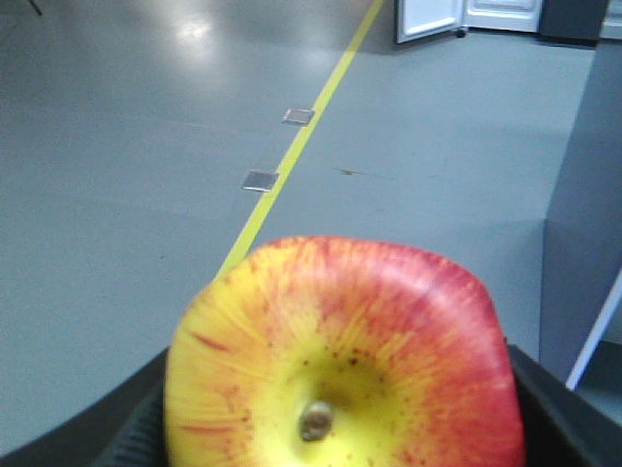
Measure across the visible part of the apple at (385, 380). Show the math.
True size ≈ 6.3 cm
Edge pixels: (166, 380), (513, 380)
Size in pixels = 513 - 166 = 347 px
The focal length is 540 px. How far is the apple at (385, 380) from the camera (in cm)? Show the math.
Distance from the camera = focal length × true size / size in pixels = 540 × 6.3 / 347 = 9.8 cm
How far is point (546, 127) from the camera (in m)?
2.167
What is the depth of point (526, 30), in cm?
270.2
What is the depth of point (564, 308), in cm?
125.4
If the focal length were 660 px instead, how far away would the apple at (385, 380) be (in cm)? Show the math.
Distance from the camera = focal length × true size / size in pixels = 660 × 6.3 / 347 = 12.0 cm
